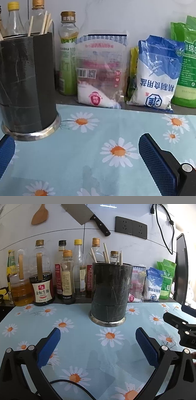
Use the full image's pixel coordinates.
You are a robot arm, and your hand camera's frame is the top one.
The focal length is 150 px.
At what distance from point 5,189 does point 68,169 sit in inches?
3.54

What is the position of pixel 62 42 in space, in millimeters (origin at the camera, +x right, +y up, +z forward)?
(-81, 129, 336)

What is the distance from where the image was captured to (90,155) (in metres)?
0.219

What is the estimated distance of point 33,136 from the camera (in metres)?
0.234

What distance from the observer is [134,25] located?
13.91 inches

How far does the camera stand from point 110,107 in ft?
1.113

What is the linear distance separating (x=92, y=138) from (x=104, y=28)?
0.270m

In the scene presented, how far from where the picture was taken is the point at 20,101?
0.669ft

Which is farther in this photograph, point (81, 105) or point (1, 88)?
point (81, 105)

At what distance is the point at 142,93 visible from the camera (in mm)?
338

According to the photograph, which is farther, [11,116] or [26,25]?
[26,25]

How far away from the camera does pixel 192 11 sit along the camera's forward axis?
0.311 m

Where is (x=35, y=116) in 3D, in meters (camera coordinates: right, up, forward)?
(-0.097, -0.029, 0.226)

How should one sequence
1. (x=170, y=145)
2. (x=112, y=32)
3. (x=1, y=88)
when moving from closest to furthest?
(x=1, y=88), (x=170, y=145), (x=112, y=32)

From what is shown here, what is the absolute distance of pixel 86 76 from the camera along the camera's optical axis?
0.331 meters

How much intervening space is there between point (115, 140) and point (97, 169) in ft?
0.231

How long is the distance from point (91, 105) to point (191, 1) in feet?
1.276

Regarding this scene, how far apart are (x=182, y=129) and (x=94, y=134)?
183 millimetres

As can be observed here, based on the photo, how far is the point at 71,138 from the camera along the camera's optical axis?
0.822 ft

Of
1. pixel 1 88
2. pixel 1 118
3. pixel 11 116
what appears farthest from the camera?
pixel 1 118

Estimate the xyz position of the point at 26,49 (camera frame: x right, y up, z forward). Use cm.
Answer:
(-9.2, 6.3, 17.8)

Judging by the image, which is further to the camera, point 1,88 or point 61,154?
point 61,154

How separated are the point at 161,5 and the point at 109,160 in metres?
0.372
